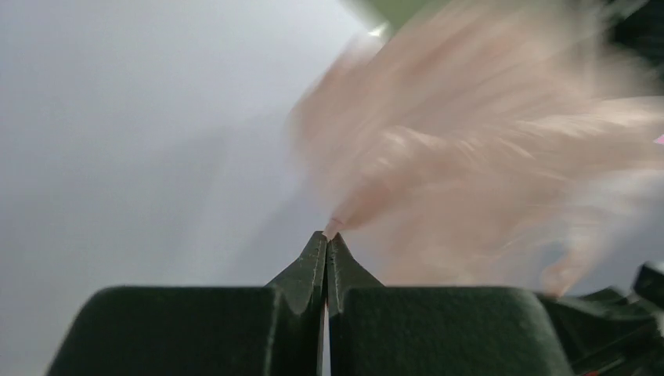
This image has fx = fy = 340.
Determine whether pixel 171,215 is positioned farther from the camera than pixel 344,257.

Yes.

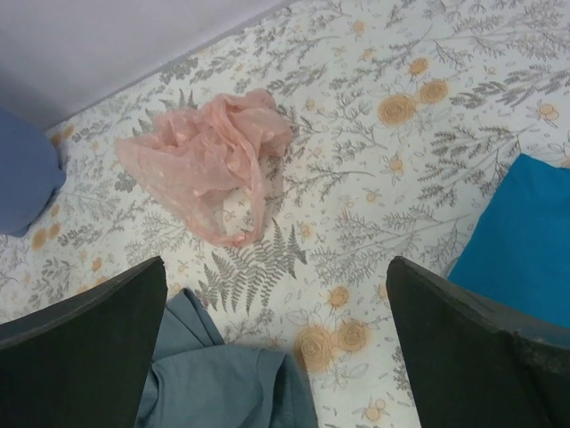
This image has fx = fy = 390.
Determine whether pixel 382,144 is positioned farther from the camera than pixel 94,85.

No.

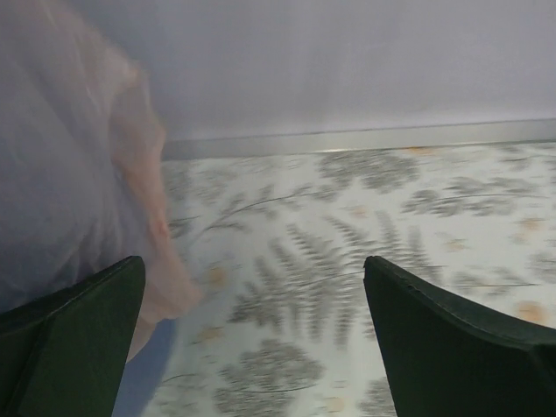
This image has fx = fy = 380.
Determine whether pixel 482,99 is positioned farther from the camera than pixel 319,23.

Yes.

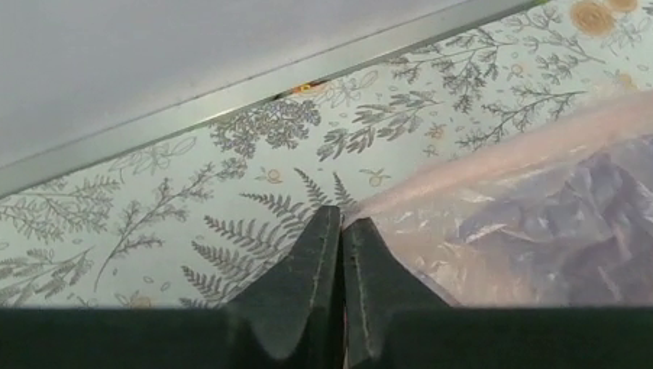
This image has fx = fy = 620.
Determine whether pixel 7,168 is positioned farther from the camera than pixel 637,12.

No.

